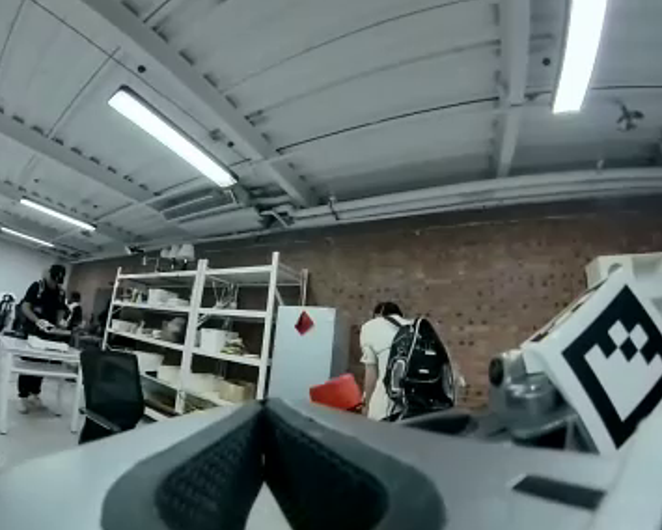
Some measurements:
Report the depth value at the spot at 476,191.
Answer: 234.6 cm
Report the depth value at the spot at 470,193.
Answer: 237.7 cm
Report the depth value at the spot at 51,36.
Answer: 96.2 cm
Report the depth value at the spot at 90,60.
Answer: 125.9 cm
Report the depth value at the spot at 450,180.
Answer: 289.5 cm
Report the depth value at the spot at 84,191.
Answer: 295.0 cm
